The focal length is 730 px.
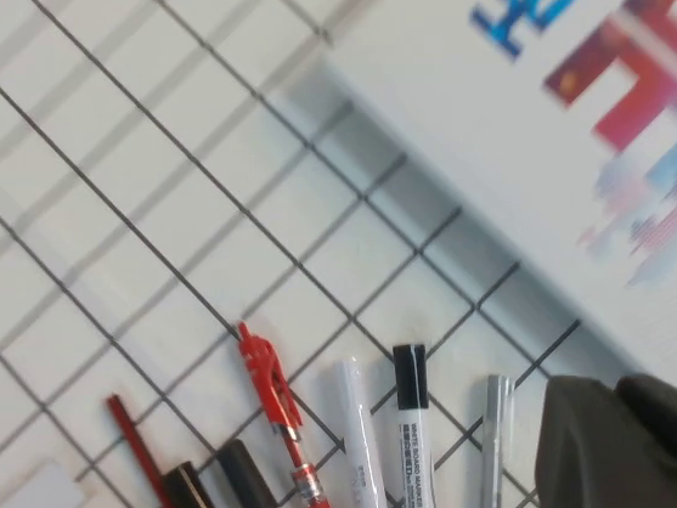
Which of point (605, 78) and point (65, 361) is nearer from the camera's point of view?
point (605, 78)

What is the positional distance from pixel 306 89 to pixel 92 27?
0.12 metres

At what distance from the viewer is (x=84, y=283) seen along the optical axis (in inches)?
15.03

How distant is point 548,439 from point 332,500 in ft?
0.87

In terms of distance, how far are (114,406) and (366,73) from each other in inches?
8.09

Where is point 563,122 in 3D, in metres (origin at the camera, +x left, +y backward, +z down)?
(-0.104, -0.348, -0.061)

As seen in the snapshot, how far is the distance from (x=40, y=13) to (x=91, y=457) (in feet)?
0.80

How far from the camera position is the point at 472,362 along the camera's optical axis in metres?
0.36

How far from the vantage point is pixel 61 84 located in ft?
1.32

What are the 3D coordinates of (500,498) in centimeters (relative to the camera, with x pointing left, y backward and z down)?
(-7.6, -34.5, 11.5)

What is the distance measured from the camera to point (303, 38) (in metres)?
0.40

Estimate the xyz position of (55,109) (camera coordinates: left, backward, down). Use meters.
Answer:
(0.154, -0.401, -0.078)

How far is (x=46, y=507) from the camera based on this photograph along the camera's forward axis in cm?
35.6

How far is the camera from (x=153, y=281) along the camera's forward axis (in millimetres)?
380

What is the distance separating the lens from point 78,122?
1.310 ft

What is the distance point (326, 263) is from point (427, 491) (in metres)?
0.12

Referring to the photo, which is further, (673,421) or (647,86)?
(647,86)

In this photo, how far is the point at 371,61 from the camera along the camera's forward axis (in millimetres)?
361

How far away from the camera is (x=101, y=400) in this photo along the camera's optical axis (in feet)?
1.21

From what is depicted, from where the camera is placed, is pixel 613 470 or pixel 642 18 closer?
pixel 613 470

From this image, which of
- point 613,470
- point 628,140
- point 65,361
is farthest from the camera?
point 65,361

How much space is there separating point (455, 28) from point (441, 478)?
0.703 ft

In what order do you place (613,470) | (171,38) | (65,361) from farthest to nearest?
1. (171,38)
2. (65,361)
3. (613,470)
